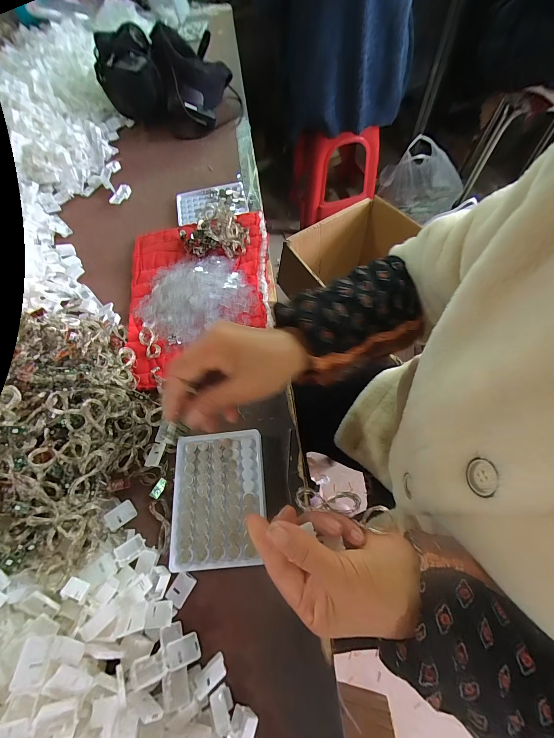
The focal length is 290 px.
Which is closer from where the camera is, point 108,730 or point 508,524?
point 508,524

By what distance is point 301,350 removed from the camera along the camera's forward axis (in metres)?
0.255

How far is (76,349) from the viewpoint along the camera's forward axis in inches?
14.41

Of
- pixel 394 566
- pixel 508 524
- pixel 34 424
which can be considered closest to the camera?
pixel 508 524

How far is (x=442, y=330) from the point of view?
0.241 meters

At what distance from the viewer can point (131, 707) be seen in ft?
0.746

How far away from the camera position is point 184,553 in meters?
0.287

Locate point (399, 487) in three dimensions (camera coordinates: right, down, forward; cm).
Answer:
(13.5, 13.0, 32.1)

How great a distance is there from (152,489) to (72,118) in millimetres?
854

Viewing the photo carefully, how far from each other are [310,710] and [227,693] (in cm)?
7.2

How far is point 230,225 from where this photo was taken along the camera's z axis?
47.9cm

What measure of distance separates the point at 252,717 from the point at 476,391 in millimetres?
314

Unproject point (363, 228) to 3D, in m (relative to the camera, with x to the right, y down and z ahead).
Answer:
(0.277, -0.451, 0.937)

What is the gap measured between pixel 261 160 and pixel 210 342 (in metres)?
1.733

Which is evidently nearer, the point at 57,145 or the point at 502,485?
the point at 502,485

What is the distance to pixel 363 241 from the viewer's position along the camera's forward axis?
0.984 metres

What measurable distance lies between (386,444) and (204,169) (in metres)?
0.653

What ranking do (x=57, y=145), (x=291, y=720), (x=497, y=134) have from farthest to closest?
(x=497, y=134) → (x=57, y=145) → (x=291, y=720)

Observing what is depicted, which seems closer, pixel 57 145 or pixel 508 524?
pixel 508 524

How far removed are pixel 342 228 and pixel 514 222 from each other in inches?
31.11

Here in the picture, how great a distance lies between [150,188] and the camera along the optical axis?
1.974 feet

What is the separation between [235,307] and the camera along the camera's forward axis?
1.437ft

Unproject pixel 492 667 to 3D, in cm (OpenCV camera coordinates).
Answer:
(13.0, 18.0, 17.6)
